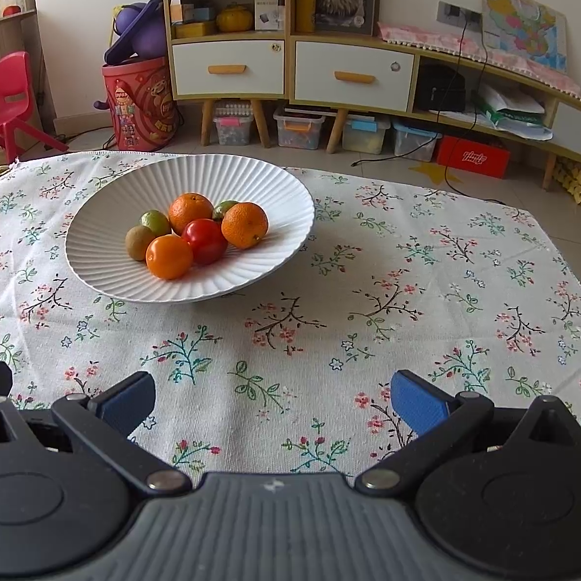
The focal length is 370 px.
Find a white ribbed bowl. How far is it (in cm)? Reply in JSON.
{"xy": [97, 256], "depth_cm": 27.3}
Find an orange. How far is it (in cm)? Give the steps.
Location: (244, 227)
Edge pixels: (228, 241), (261, 208)
Size in pixels = sqrt((261 - 228)^2 + (241 - 208)^2) = 47 px
Actual size: about 3.6 cm
Distance = focal length * actual size / size in pixels = 370 * 3.6 / 47 = 28.3 cm
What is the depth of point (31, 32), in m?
1.102
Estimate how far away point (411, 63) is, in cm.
89.9
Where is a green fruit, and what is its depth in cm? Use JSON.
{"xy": [151, 218], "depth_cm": 30.1}
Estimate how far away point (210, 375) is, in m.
0.229
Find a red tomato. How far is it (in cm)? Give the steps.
Location: (203, 236)
Edge pixels: (195, 220), (216, 261)
Size in pixels = sqrt((216 - 195)^2 + (261 - 220)^2) = 46 px
Actual size: about 3.7 cm
Distance = focal length * actual size / size in pixels = 370 * 3.7 / 46 = 29.8 cm
